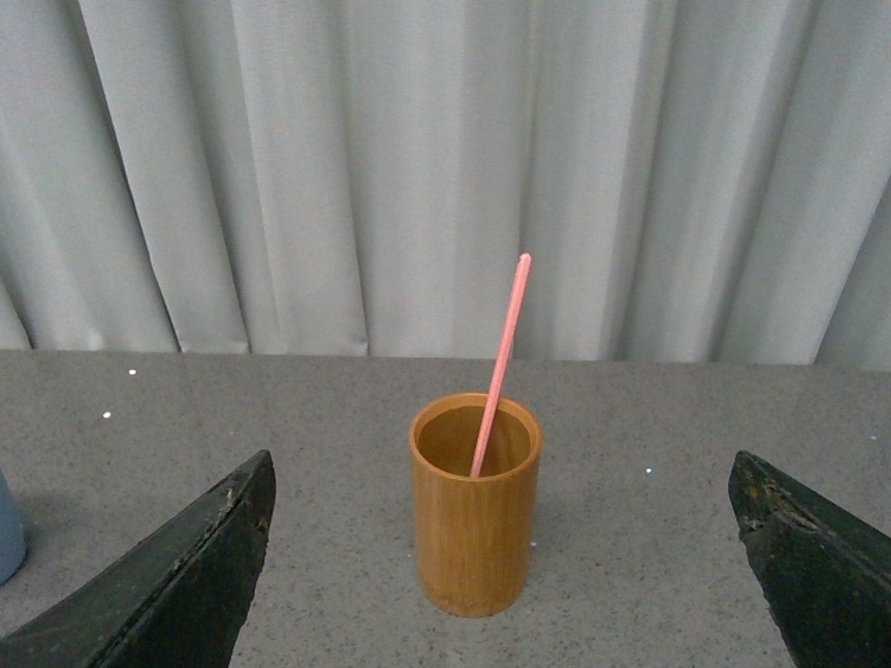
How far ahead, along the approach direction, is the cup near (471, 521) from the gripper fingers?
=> approx. 15.2 centimetres
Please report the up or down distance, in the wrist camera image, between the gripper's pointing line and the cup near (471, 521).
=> 18.4 centimetres down
